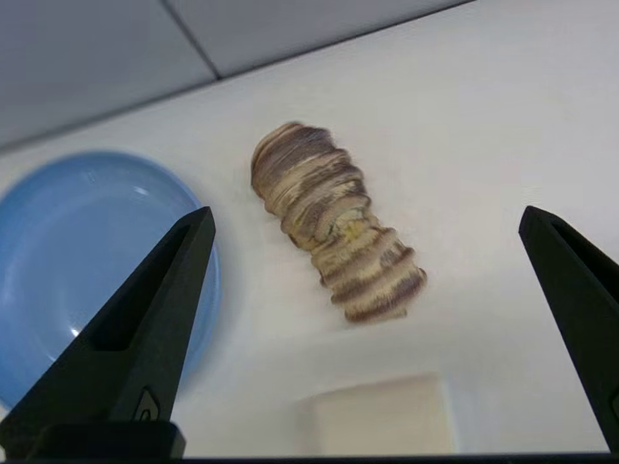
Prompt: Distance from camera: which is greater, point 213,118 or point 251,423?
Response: point 213,118

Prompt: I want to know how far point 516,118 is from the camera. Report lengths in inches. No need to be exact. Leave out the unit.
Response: 12

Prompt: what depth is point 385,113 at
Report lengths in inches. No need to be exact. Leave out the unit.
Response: 13

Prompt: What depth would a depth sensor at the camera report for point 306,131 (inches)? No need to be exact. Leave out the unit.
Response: 12

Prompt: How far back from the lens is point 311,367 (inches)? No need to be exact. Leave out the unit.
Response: 12

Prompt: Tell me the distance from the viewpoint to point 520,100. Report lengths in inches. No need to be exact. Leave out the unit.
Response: 12

